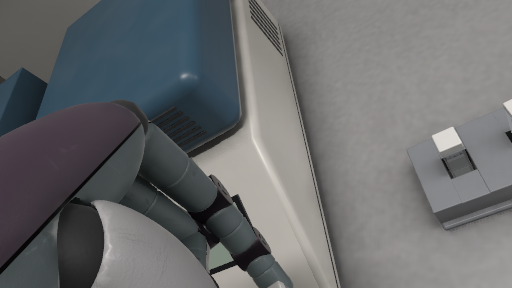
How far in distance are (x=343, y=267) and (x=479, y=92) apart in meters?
0.16

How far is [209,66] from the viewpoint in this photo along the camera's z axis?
0.26 m

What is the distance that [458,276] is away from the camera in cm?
25.1

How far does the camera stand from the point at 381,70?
368mm

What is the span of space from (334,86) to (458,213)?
175 millimetres

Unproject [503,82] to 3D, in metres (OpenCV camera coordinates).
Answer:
(0.179, -0.045, 0.297)

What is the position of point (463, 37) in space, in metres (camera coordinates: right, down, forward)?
(0.170, -0.087, 0.336)

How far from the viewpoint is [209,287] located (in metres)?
0.10

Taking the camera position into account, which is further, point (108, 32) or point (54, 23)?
point (54, 23)

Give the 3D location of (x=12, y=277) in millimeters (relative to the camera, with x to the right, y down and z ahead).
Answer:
(-37, 20, 62)

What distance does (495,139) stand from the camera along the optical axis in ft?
0.84

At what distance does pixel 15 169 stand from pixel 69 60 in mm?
333

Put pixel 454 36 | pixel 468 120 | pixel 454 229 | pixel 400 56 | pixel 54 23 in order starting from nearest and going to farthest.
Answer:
pixel 454 229 < pixel 468 120 < pixel 454 36 < pixel 400 56 < pixel 54 23

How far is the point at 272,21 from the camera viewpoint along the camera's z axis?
44.5 centimetres

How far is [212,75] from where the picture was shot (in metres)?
0.26

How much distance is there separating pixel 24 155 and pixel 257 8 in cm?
36.1

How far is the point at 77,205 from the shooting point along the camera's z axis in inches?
3.29

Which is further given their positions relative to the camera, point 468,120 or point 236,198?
point 468,120

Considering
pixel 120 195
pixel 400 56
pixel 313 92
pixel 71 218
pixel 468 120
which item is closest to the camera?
pixel 71 218

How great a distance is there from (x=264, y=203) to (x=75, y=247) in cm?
19.9

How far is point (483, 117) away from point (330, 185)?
123mm

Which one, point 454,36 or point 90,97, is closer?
point 90,97

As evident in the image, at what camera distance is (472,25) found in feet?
1.10
